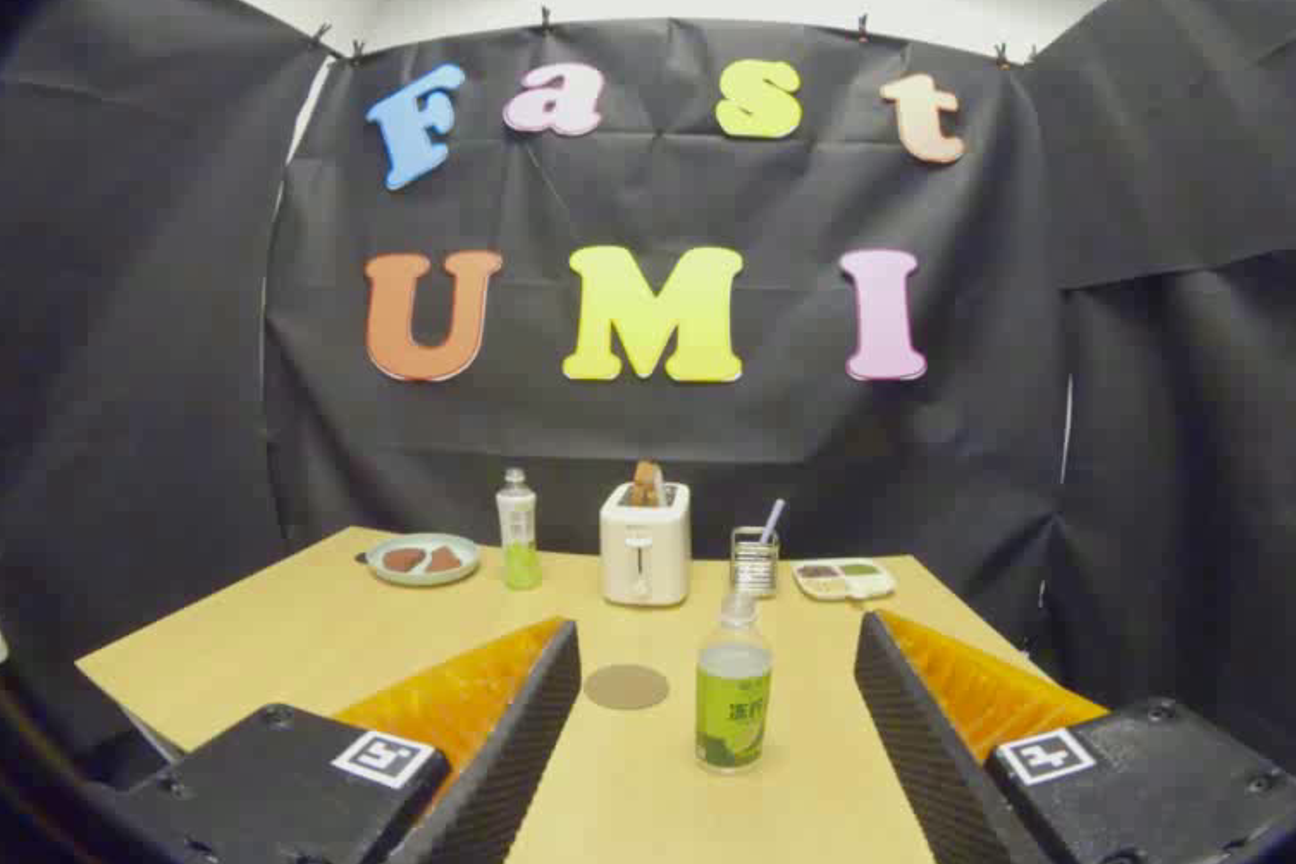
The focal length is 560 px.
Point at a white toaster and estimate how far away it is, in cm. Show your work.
Location: (642, 544)
Edges: (601, 543), (689, 543)
Size in pixels = 689 - 601 = 88 px
Physical size ≈ 12.2 cm
Distance from the camera = focal length × physical size / size in pixels = 560 × 12.2 / 88 = 77.6 cm
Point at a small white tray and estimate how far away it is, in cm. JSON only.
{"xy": [844, 579], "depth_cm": 81.1}
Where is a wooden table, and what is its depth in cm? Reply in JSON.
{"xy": [331, 629], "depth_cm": 51.2}
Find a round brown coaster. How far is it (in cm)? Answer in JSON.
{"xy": [627, 685], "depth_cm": 51.9}
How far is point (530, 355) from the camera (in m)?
1.011
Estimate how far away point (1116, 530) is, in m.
0.850
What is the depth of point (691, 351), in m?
1.036
